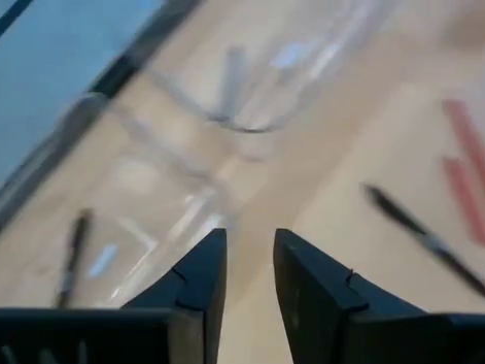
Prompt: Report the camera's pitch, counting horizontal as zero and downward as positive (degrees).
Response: 76 degrees

